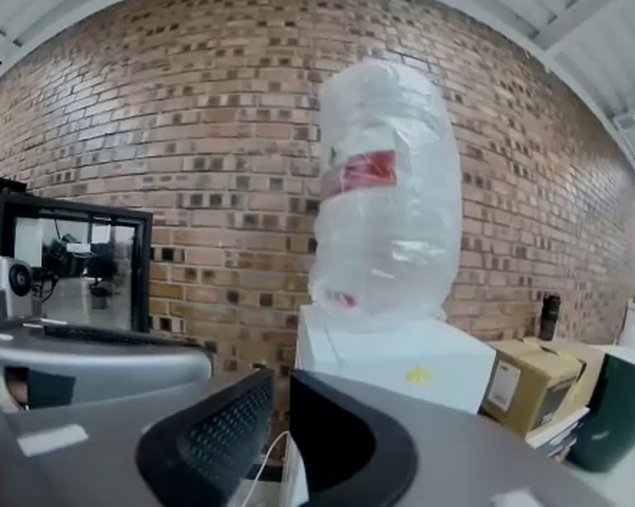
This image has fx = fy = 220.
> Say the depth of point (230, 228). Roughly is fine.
About 613 millimeters from the camera.
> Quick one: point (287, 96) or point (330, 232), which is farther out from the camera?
Point (287, 96), it's more distant.
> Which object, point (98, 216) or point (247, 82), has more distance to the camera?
Point (247, 82).
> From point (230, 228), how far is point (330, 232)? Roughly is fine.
Roughly 392 millimeters in a straight line.
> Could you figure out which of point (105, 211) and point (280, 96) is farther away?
Point (280, 96) lies farther out.
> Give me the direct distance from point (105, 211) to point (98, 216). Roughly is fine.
They're about 22 millimeters apart.
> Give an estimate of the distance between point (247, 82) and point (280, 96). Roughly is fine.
It's about 134 millimeters.
